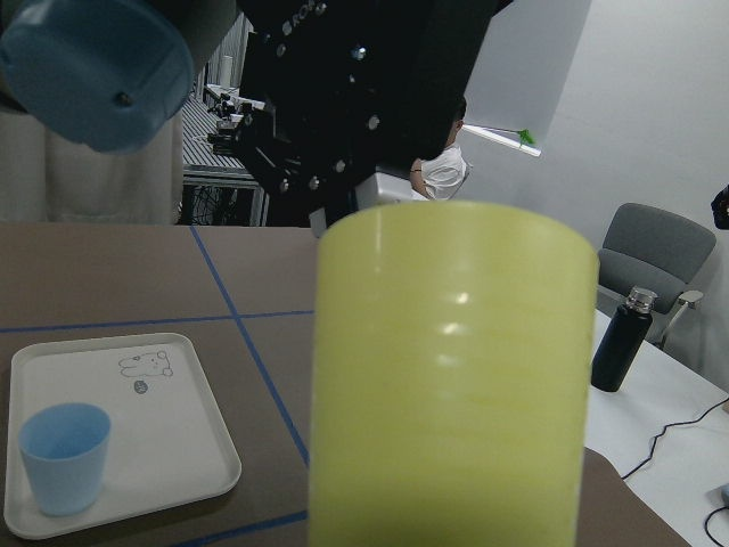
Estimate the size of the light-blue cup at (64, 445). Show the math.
Real span ≈ 10.4 cm
Edges: (64, 403), (64, 515)
Span in pixels = 515 - 403 = 112 px
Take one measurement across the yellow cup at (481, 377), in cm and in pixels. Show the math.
Real span ≈ 5.6 cm
Edges: (314, 371), (588, 381)
Span in pixels = sqrt((588 - 314)^2 + (381 - 371)^2) = 274 px
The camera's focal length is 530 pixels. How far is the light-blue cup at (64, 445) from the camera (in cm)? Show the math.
Depth = focal length * real span / span in pixels = 530 * 10.4 / 112 = 49.2 cm
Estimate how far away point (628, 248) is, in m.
2.506
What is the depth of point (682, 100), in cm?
242.7
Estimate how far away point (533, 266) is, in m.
0.096
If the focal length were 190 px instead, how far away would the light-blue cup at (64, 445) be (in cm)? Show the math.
Depth = focal length * real span / span in pixels = 190 * 10.4 / 112 = 17.6 cm
